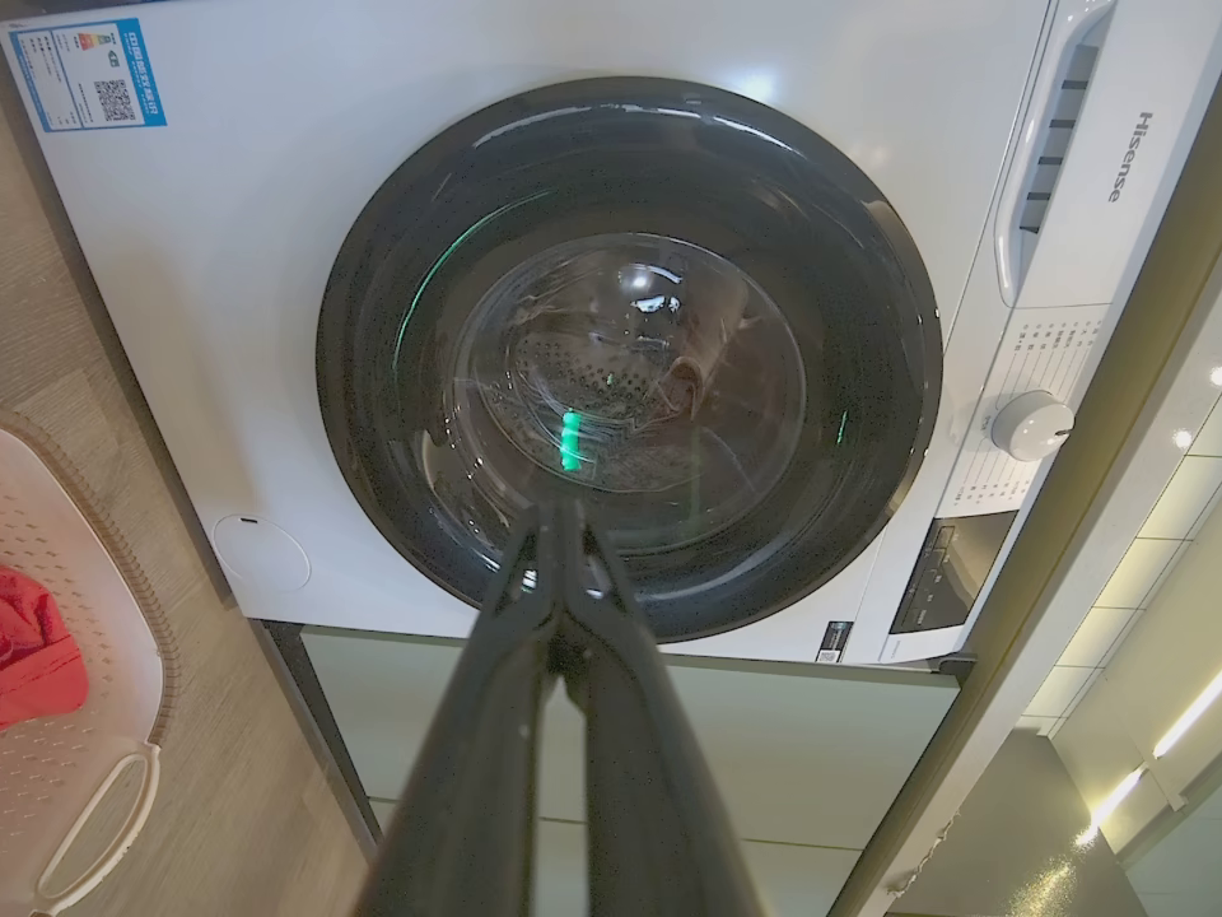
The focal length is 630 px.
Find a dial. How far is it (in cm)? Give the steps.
Position in the image: (1031, 424)
Edges: (1011, 455), (1051, 395)
Apparent size = √((1051 − 1011)² + (455 − 395)²) = 72 px
Actual size ≈ 5.2 cm
Distance = focal length × actual size / apparent size = 630 × 5.2 / 72 = 45.5 cm
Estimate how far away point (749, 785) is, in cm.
81.9
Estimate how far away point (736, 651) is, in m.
0.66
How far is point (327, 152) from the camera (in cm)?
43.2
